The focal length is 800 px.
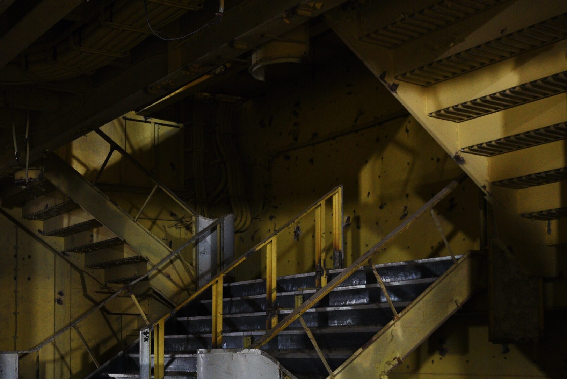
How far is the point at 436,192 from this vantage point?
779cm

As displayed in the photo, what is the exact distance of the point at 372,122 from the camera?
8.54 m

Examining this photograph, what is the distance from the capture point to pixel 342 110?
8.97 metres

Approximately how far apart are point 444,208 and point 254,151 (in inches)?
130

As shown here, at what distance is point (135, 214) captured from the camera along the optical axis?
10316 millimetres

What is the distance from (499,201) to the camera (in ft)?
18.9

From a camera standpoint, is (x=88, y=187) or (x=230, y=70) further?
(x=88, y=187)

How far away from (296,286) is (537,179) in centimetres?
341

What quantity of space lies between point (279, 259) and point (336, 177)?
1371 millimetres

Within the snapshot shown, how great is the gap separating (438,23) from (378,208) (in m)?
3.49

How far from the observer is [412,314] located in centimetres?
607

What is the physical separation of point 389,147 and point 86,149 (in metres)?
3.92

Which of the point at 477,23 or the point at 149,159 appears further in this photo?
the point at 149,159

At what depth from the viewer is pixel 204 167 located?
10.6 meters

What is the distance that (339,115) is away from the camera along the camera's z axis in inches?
355

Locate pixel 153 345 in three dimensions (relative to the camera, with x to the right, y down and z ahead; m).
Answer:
(-1.15, 1.38, 6.93)

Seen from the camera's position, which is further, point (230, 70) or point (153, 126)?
point (153, 126)

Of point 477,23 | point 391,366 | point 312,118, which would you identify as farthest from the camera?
point 312,118

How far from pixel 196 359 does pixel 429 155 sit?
2996 millimetres

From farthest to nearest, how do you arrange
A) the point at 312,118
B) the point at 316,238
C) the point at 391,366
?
the point at 312,118
the point at 316,238
the point at 391,366

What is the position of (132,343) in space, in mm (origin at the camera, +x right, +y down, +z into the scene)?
(-1928, 1962, 10010)

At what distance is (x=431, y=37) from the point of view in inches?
208

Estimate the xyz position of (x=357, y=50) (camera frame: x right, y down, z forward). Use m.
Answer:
(0.50, -0.94, 5.52)
